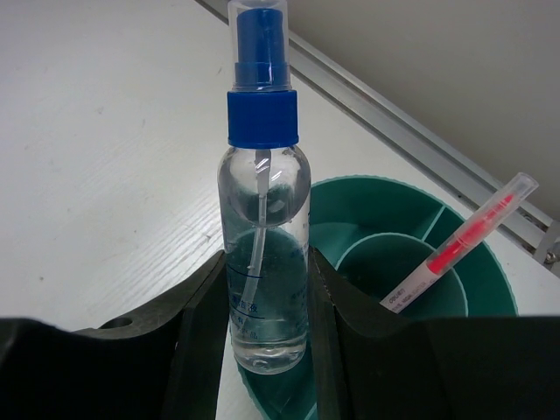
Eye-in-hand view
Q: Who's closer to the camera, point column 355, row 35 or point column 488, row 101? Tell me briefly.
A: Point column 488, row 101 is closest.
Q: Depth reading at point column 45, row 111? In inches, please. Tell me briefly.
A: Roughly 12.0 inches from the viewpoint.
Q: Taking depth into account, what's the distance between point column 45, row 111 and point column 488, row 101? In inches, please. Tell me briefly.
A: ~15.6 inches
Q: Let me know the depth of point column 206, row 72. In inches, please. Tell me briefly.
A: The depth is 13.4 inches.
